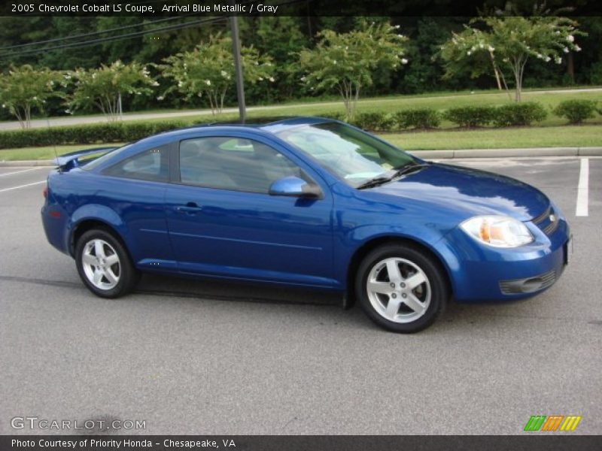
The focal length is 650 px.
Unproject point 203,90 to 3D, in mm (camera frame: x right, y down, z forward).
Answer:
(-4121, -5712, 27297)

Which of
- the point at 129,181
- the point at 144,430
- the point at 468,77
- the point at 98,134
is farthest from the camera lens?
the point at 468,77

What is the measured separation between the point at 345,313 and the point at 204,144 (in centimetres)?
176

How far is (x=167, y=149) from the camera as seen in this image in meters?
5.33

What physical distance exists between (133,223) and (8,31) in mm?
64640

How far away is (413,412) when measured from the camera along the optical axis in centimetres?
341

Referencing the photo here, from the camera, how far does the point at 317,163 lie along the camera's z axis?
15.5ft

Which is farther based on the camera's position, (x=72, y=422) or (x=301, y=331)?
(x=301, y=331)

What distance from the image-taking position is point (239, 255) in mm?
4906

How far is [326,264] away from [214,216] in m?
0.98

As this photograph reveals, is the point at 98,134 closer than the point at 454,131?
No

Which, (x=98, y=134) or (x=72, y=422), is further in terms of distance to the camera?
(x=98, y=134)

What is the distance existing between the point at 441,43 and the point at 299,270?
44490mm

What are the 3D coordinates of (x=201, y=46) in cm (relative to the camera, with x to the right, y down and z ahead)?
(-428, -771, 2772)

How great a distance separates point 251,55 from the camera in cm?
2875

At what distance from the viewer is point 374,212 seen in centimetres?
438

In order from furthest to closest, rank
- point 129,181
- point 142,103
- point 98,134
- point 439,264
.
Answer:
point 142,103 → point 98,134 → point 129,181 → point 439,264

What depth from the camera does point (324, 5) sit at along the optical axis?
52969 mm

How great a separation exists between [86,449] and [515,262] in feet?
8.97

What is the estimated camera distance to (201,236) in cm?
502

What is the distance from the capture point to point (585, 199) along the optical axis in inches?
335

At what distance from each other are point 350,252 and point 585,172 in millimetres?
7654

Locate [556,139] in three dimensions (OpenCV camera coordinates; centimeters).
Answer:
(559, -188, 1412)
